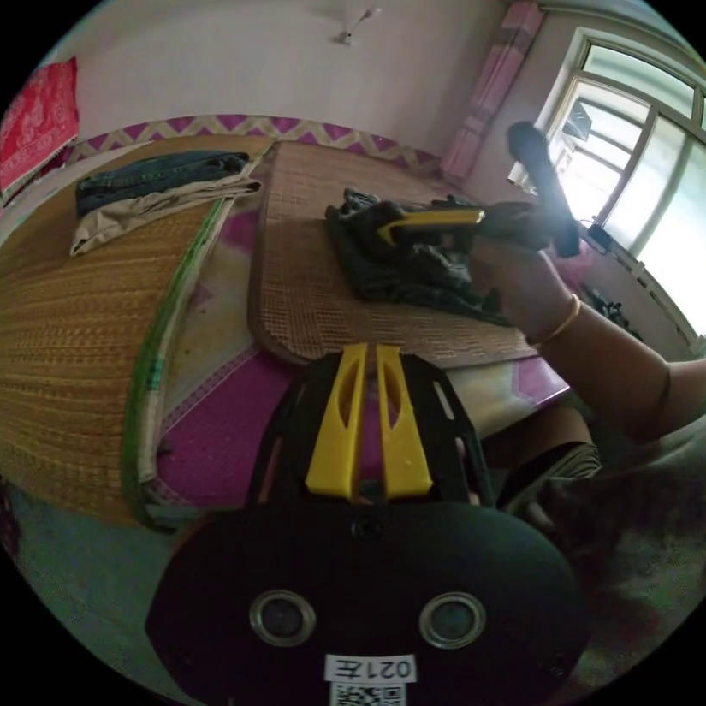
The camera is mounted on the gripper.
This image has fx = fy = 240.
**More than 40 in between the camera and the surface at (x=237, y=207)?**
nope

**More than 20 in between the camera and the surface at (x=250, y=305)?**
nope

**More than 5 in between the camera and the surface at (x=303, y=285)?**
yep

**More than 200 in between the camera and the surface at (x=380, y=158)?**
nope

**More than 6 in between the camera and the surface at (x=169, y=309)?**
yep

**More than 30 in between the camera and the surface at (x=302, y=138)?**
yep

